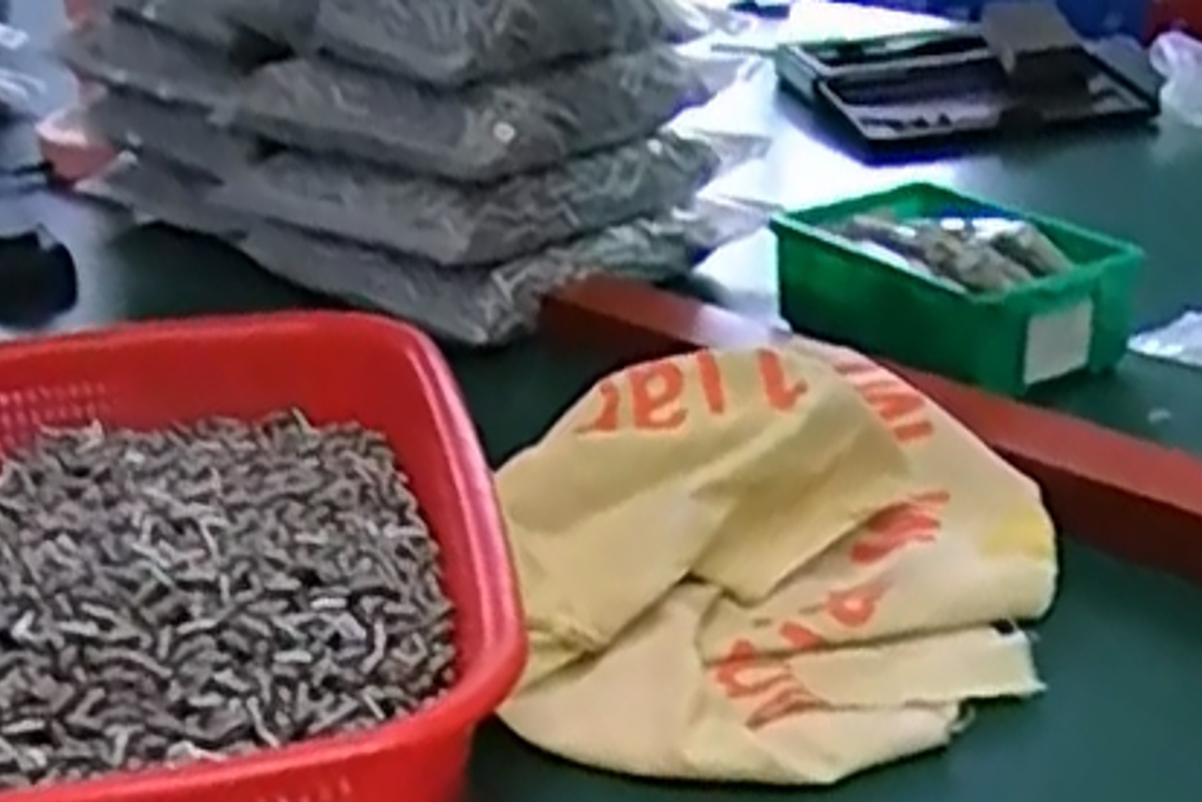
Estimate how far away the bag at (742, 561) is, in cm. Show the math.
Opposite edges: (512, 558), (1058, 558)
Real span ≈ 17.6 cm
Span in the image = 1058 - 512 = 546 px
Focal length ≈ 1690 px
Depth = focal length * real span / span in the image = 1690 * 17.6 / 546 = 54.5 cm
